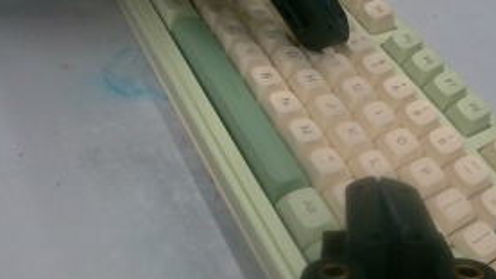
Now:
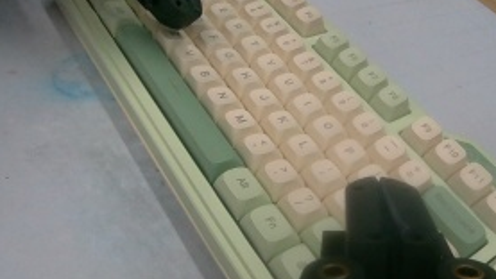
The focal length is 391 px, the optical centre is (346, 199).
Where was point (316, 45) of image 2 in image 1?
[385, 44]
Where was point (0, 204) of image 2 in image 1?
[51, 215]
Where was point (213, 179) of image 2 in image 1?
[276, 200]
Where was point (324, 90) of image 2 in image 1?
[397, 98]
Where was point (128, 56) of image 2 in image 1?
[184, 52]
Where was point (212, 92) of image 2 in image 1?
[274, 97]
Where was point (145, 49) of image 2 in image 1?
[203, 44]
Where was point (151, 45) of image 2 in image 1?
[208, 40]
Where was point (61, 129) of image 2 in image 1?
[113, 131]
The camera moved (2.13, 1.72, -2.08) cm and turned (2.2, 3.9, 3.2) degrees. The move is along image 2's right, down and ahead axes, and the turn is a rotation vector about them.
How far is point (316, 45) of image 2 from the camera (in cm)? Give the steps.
Same point in image 1: (385, 44)
Lens distortion: small
Without the rotation = (385, 44) rotated by (-2.2, -3.9, -3.2) degrees = (350, 60)
Disparity in x = 350 - 316 = 34 px
Pixels from centre = 350 - 346 = 4 px
Depth = (focal length · move right - pixels from centre · move ahead) / disparity = (391 · 2.13 - 4 · (-2.08)) / 34 = (832.83 - (-8.32)) / 34 = 841.15 / 34 = 24.7 cm
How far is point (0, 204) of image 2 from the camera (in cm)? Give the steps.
Same point in image 1: (51, 215)
Lens distortion: small
Without the rotation = (51, 215) rotated by (-2.2, -3.9, -3.2) degrees = (8, 250)
Disparity in y = 250 - 204 = 46 px
Pixels from centre = 250 - 199 = 51 px
Depth = (focal length · move down - pixels from centre · move ahead) / disparity = (391 · 1.72 - 51 · (-2.08)) / 46 = (672.52 - (-106.08)) / 46 = 778.6 / 46 = 16.9 cm
